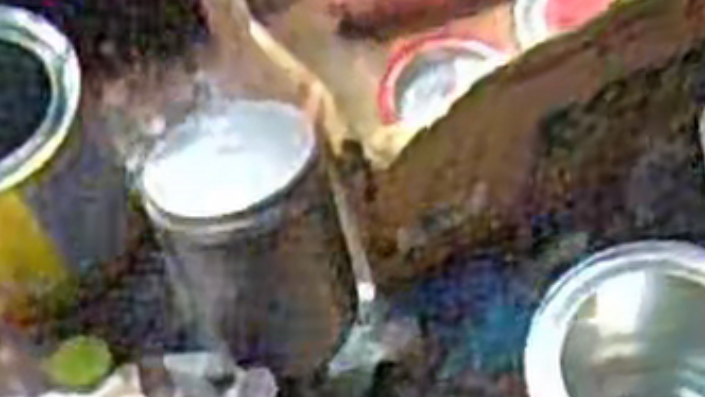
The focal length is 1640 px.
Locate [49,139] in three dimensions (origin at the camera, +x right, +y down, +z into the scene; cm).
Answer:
(-13.9, -2.8, 76.5)

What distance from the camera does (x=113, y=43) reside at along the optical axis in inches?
36.05

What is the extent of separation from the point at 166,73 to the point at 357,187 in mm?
213

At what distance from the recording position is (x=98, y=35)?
0.916 metres

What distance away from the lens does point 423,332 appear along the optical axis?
80.8 centimetres

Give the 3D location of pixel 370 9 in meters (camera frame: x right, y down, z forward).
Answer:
(0.010, -0.103, 0.889)

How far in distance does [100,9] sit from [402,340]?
0.863ft

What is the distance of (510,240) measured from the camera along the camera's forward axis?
809 mm

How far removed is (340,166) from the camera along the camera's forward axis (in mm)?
735

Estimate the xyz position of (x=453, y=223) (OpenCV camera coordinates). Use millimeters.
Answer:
(49, 12, 800)

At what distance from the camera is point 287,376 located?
75.2 cm

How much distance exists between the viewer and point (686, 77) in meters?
0.781

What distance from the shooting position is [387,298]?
818mm

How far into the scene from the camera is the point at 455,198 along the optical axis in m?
0.793
